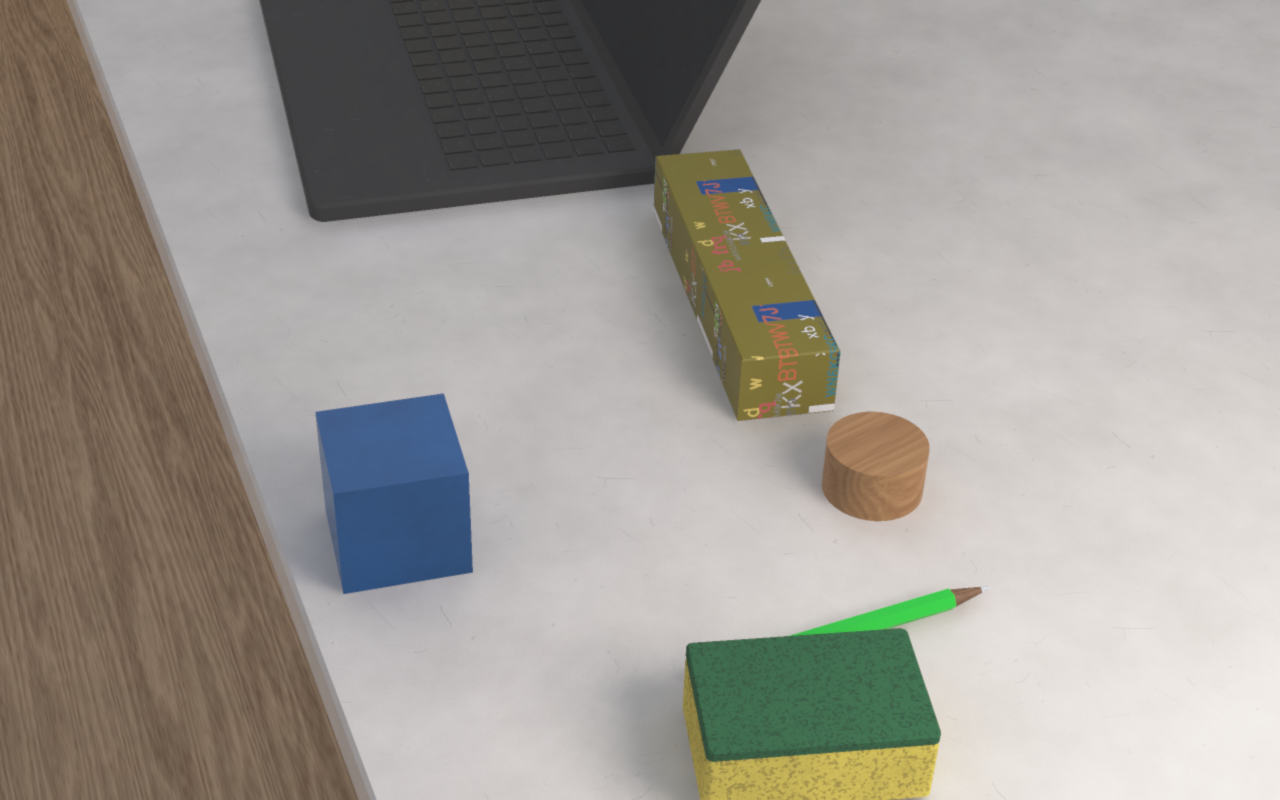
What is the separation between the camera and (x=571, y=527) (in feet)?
2.723

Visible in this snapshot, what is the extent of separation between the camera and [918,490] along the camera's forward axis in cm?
84.0

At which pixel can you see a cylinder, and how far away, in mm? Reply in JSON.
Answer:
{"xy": [875, 466], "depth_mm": 827}

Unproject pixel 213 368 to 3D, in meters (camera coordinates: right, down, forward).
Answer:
(-0.216, -0.016, 0.920)

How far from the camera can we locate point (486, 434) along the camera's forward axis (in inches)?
34.73

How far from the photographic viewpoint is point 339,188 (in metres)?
1.037

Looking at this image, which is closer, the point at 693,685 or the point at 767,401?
the point at 693,685

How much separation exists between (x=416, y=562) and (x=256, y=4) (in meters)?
0.597

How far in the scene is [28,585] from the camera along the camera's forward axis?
2.056m

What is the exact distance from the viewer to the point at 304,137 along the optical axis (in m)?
1.083

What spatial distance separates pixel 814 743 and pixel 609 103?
54.8cm

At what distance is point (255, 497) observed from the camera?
0.853 metres

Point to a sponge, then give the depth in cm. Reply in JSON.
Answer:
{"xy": [810, 717], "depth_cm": 69.2}

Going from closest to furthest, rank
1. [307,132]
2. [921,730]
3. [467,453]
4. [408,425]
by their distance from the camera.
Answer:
1. [921,730]
2. [408,425]
3. [467,453]
4. [307,132]

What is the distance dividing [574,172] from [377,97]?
0.495ft

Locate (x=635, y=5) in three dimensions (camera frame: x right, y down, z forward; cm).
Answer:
(-0.3, -24.8, 114.2)

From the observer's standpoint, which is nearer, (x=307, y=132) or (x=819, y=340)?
(x=819, y=340)

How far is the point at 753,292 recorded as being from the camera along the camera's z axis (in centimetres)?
91.8

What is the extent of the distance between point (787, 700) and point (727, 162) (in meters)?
0.407
